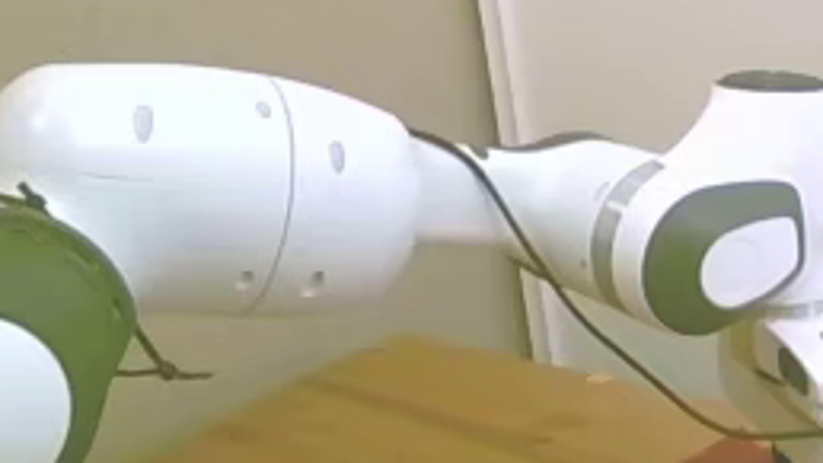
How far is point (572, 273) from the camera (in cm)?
73.1
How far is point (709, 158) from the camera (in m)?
0.688
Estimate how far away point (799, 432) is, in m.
0.785
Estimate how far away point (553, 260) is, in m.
0.743
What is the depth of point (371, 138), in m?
0.539
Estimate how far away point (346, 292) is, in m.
0.543
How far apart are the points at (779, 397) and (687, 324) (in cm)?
15.6
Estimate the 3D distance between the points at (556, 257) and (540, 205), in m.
0.032
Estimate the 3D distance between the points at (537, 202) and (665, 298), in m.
0.114
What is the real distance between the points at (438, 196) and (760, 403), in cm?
28.6
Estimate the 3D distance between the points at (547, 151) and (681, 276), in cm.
13.7
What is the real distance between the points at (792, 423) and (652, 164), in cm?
20.7
